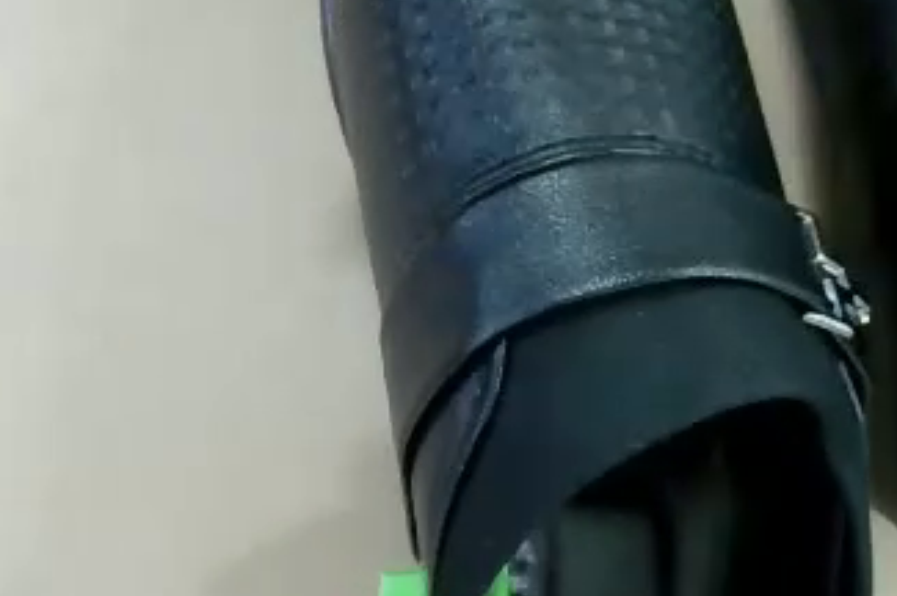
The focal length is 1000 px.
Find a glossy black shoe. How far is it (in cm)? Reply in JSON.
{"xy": [622, 368], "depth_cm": 11.7}
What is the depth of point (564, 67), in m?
0.138
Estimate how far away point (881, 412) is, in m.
0.217
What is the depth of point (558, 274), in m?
0.123
